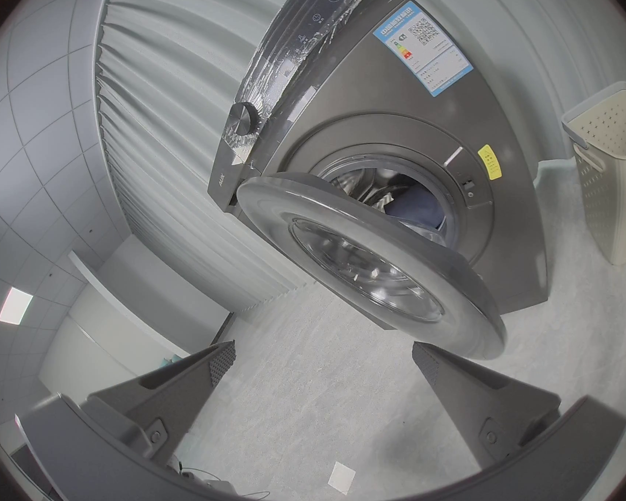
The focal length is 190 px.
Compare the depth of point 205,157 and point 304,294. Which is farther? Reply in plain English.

It would be point 304,294.

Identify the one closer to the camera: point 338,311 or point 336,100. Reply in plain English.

It's point 336,100.

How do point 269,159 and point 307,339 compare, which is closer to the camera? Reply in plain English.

That would be point 269,159.

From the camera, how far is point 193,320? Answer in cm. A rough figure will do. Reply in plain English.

About 311 cm from the camera.

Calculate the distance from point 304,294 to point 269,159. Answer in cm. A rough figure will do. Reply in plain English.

approx 150 cm

